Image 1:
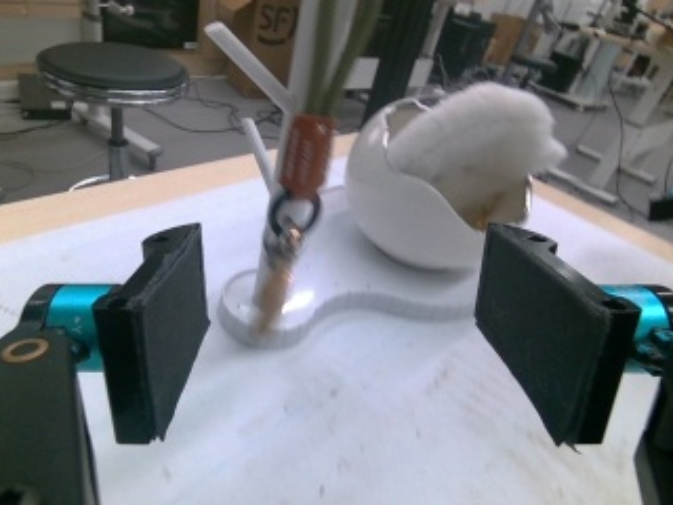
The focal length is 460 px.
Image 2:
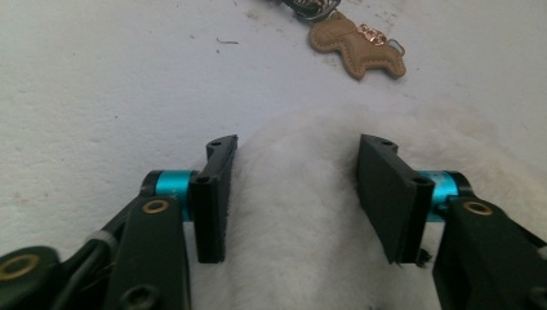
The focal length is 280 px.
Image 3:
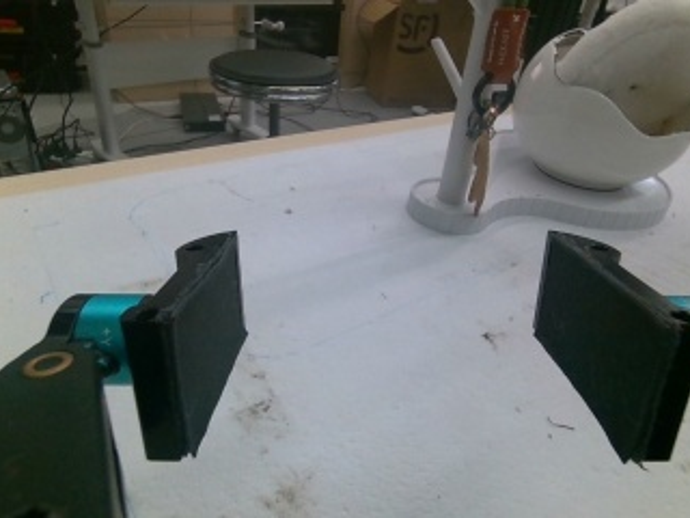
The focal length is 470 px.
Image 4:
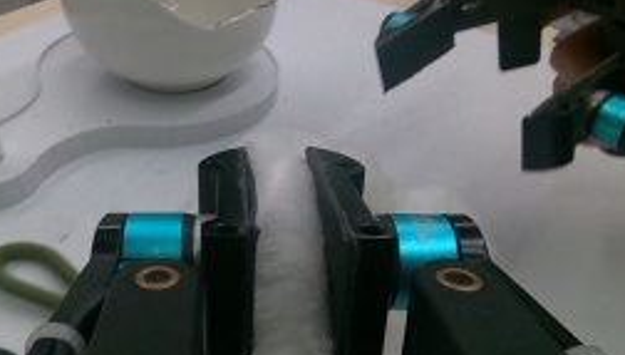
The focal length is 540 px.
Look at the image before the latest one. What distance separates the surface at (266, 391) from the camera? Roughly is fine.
The surface at (266, 391) sits about 195 mm away.
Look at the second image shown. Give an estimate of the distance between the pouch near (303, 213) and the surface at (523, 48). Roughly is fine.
My estimate is 224 mm.
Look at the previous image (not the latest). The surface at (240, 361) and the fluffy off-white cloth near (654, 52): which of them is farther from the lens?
The fluffy off-white cloth near (654, 52) is further away.
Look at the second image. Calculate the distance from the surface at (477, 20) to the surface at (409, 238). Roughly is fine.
The distance is about 215 mm.
